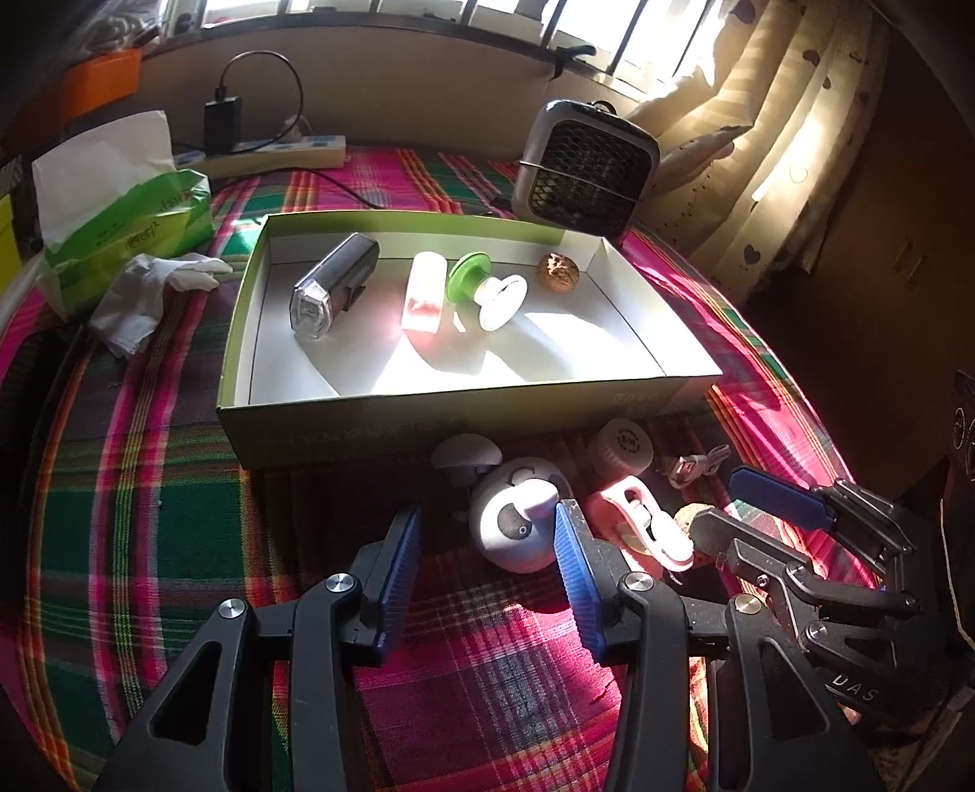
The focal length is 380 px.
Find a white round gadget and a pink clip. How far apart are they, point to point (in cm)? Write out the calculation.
White round gadget: pixel (518, 524), depth ≈ 11.9 cm
Pink clip: pixel (640, 524), depth ≈ 13.0 cm
Offset across the image ≈ 4.8 cm
Depth offset = 13.0 − 11.9 = 1.1 cm
Distance = √(offset across the image² + depth offset²) = √(4.8² + 1.1²) = 4.9 cm
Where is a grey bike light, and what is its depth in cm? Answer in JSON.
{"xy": [336, 287], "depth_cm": 15.6}
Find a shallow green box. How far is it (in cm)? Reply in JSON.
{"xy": [427, 421], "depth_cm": 13.0}
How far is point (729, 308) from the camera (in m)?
0.374
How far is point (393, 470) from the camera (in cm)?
13.9
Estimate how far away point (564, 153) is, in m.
0.255
